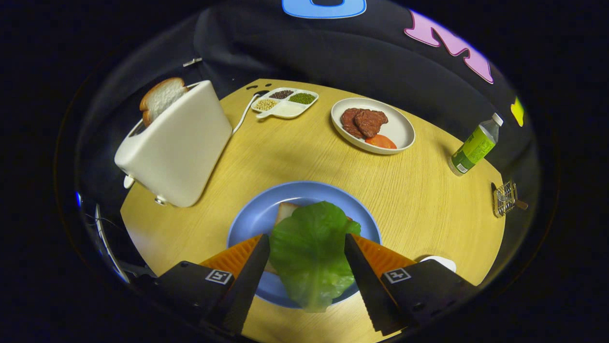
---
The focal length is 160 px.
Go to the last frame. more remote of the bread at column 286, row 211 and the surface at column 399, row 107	surface at column 399, row 107
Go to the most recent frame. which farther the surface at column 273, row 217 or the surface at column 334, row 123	surface at column 334, row 123
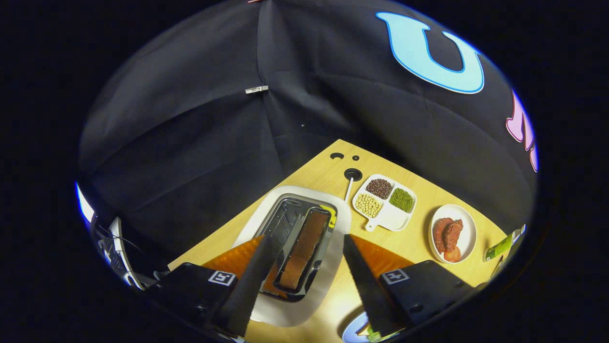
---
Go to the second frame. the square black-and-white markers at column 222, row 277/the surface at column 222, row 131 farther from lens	surface at column 222, row 131
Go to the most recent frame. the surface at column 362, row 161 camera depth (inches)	19.4
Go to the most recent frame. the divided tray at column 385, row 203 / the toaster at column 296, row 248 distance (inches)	11.1
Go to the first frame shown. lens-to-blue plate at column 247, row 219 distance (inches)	7.8
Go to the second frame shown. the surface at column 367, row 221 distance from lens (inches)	12.8
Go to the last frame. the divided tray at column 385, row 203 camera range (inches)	13.4
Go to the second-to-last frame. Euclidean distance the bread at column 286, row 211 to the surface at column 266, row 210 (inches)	1.3
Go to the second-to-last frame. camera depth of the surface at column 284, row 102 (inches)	14.6
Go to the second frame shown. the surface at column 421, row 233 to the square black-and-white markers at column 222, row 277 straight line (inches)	16.1
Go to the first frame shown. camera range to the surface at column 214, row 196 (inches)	9.6
